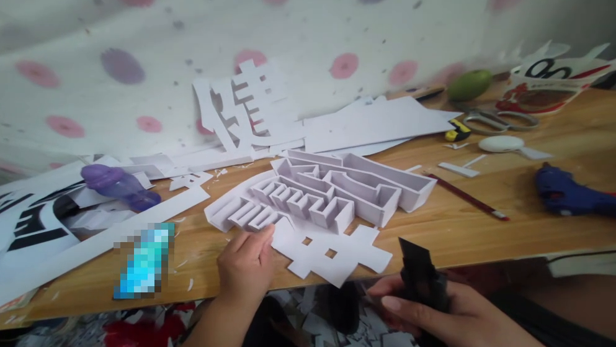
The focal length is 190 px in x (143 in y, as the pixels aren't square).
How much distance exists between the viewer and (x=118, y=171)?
13.89 inches

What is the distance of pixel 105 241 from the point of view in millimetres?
340

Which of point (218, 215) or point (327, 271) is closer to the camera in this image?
point (327, 271)

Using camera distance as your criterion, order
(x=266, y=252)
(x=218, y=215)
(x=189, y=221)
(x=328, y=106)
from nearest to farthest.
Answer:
(x=266, y=252) < (x=218, y=215) < (x=189, y=221) < (x=328, y=106)

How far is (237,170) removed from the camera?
0.512m

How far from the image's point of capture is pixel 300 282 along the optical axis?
0.246m

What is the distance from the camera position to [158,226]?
0.350 meters

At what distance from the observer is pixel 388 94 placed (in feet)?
2.182

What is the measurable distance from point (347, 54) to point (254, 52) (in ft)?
0.779

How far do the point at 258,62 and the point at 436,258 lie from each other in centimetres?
62.7

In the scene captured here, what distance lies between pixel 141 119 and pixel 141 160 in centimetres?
17.1

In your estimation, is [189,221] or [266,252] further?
[189,221]

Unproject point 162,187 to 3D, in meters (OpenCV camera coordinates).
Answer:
(-0.430, 0.054, 0.506)

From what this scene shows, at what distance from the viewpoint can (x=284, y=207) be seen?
33.5 centimetres

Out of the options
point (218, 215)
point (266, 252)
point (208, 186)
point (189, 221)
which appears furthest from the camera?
point (208, 186)

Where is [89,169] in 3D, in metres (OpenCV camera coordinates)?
(-0.441, -0.014, 0.322)

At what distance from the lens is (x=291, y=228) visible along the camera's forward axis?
31.7 centimetres

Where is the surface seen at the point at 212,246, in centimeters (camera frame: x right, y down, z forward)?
(-17.3, 17.6, 31.7)

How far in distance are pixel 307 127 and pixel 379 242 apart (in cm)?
44.0

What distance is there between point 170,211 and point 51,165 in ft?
2.111

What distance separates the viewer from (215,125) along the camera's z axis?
54.0 centimetres

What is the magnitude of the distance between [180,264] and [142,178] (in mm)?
403
